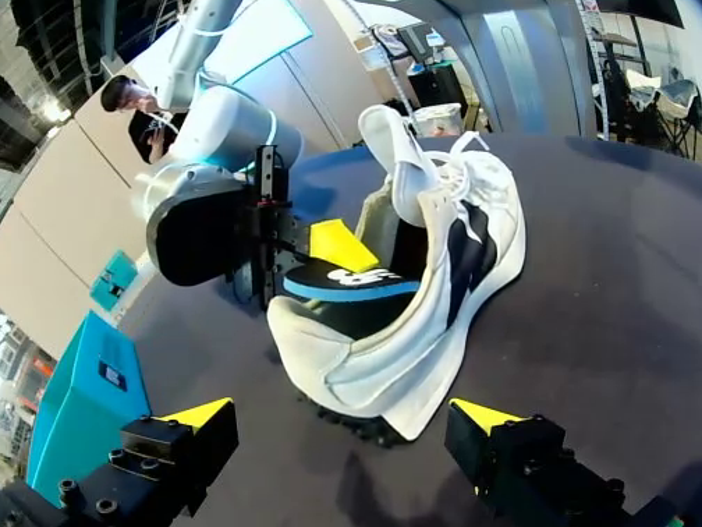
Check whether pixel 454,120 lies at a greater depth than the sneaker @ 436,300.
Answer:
yes
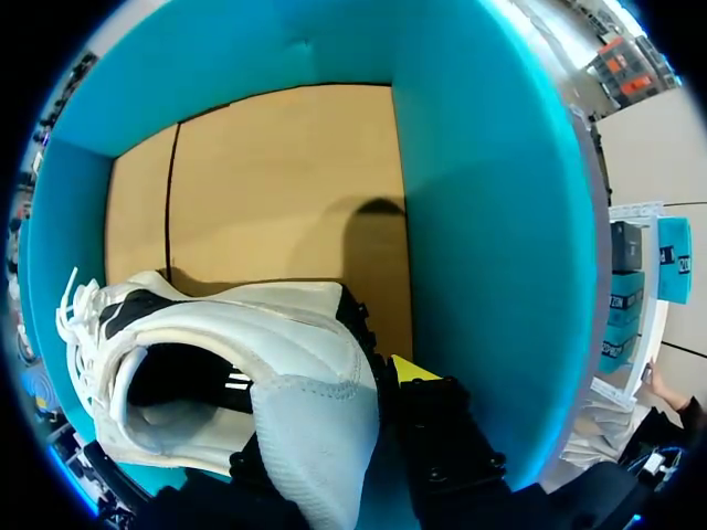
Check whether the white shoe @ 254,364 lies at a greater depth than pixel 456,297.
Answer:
no
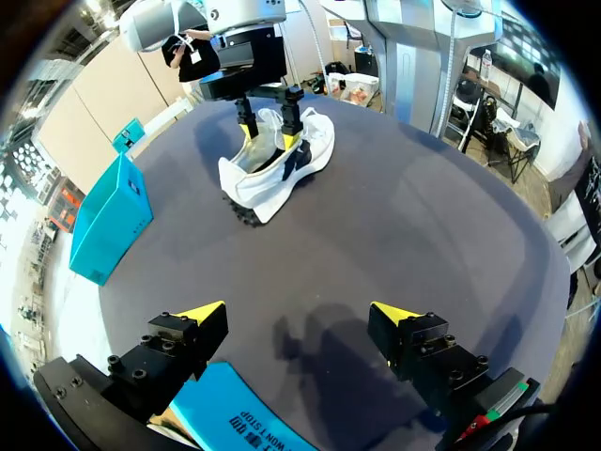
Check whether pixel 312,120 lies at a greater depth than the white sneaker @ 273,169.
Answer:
yes
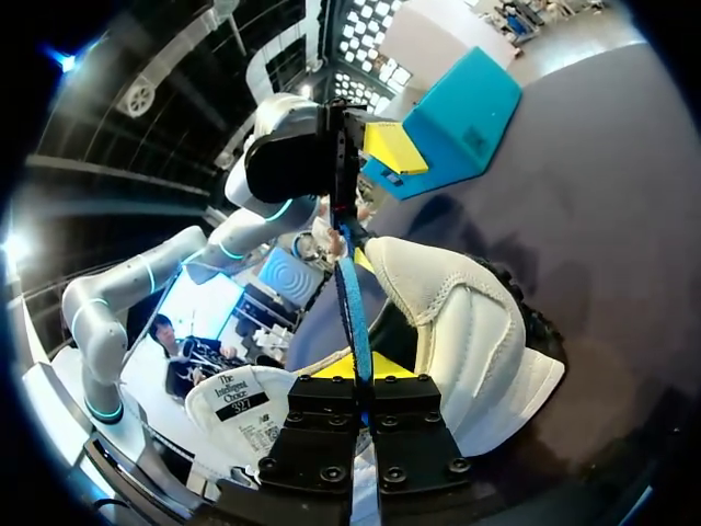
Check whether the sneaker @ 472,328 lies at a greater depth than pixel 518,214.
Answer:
no
